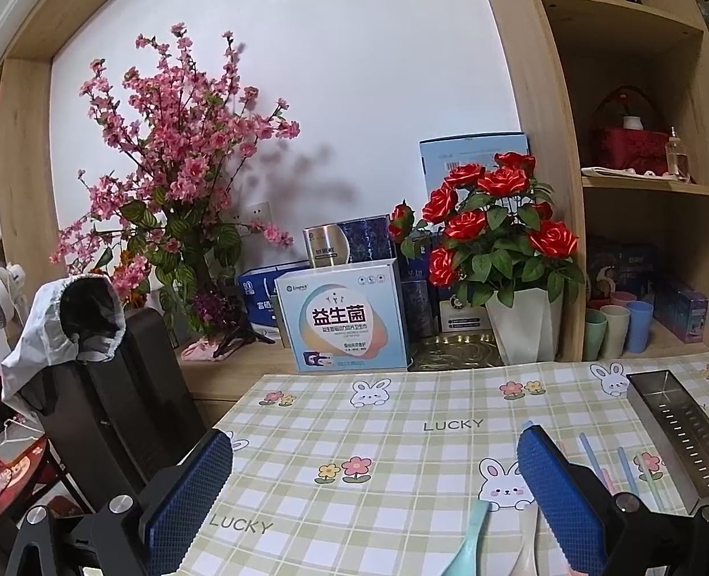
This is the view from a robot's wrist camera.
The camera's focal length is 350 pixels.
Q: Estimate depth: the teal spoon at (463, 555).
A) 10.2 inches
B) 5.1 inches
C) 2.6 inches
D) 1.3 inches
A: A)
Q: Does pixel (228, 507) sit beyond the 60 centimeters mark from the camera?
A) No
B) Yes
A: A)
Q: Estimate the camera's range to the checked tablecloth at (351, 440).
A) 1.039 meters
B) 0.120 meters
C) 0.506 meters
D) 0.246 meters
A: C)
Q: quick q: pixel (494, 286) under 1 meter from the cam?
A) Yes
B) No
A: A)
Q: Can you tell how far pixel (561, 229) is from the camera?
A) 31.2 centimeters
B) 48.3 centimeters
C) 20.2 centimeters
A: B)
